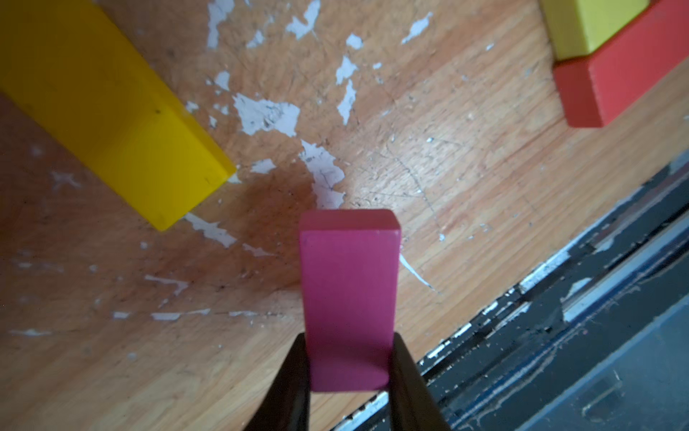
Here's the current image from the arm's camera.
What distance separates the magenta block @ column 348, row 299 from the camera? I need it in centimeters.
Approximately 7.3 cm.
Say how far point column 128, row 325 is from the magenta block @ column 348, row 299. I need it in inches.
I get 3.9 in.
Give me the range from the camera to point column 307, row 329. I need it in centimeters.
About 7.7 cm.
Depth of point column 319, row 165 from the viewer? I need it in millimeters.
97 mm or so.
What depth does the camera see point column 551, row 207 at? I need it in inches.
5.0 in or so.
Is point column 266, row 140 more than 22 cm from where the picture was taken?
no
